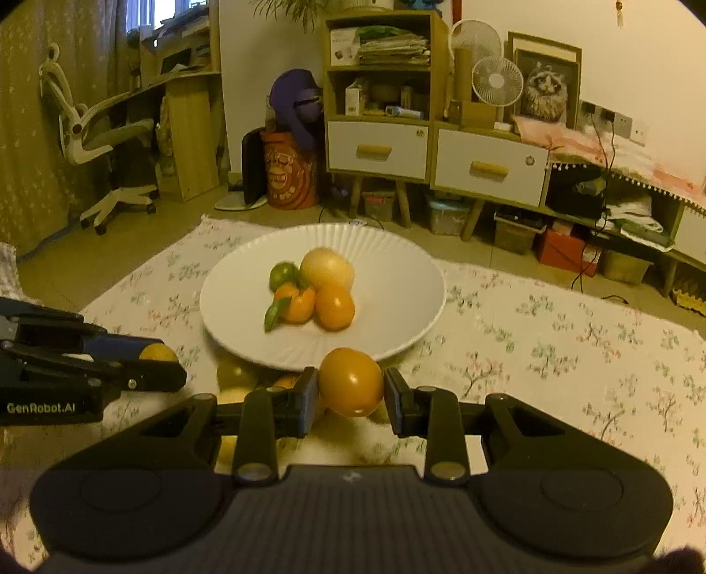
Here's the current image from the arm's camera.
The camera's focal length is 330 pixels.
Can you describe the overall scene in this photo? A black gripper holds a round orange fruit over a table covered with a floral cloth, near a white plate with more fruit on it. Another gripper arm is visible at the left. Behind the table is a room with a desk and office chair, wooden cabinets with white drawers, fans and a framed animal picture.
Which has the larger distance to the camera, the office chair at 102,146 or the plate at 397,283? the office chair
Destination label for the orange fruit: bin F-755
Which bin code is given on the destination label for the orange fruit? F-755
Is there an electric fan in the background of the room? Yes, there is.
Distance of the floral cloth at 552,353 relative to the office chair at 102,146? 189.2 centimetres
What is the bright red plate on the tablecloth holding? The plate is actually white, and it is holding several pieces of fruit.
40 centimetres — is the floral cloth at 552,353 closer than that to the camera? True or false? true
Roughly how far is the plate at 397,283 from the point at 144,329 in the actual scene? 25.8 centimetres
